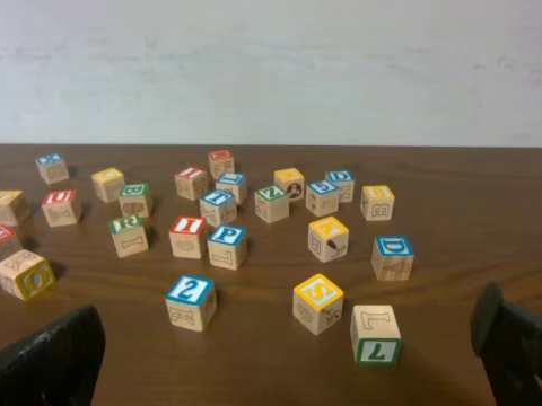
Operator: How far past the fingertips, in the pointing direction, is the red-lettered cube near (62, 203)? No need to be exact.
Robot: 29 centimetres
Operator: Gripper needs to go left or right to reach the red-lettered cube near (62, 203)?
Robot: left
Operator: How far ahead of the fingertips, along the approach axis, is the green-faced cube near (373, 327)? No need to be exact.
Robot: 13 centimetres
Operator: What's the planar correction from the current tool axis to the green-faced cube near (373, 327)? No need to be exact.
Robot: right by 6 centimetres, then down by 12 centimetres
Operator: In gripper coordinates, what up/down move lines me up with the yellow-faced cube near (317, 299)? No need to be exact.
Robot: down by 11 centimetres
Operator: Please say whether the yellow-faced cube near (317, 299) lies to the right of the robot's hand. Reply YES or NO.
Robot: YES
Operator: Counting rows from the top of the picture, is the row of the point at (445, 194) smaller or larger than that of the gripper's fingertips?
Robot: smaller
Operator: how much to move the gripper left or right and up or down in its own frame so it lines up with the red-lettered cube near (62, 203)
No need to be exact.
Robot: left by 25 centimetres, then down by 10 centimetres
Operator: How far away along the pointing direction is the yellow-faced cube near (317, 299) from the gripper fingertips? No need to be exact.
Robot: 15 centimetres
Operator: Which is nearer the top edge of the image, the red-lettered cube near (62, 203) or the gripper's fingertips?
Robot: the red-lettered cube near (62, 203)
